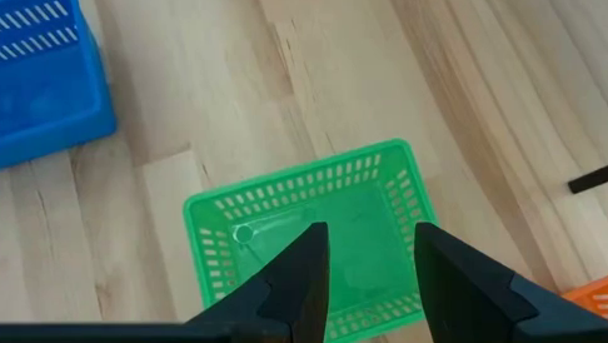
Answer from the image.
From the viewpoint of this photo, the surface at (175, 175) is 329mm away.
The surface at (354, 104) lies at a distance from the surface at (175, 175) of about 155mm.
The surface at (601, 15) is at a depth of 358mm.
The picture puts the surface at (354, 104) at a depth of 341mm.
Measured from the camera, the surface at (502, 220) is 313mm away.
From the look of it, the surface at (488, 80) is 344mm from the camera.
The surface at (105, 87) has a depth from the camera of 332mm.
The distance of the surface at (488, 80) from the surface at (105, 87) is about 317mm.
